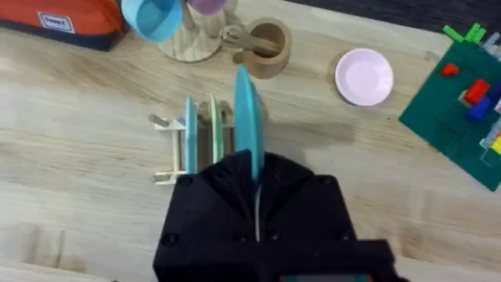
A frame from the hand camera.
The pink plate at pixel (x=364, y=73) width, in cm? 7.7
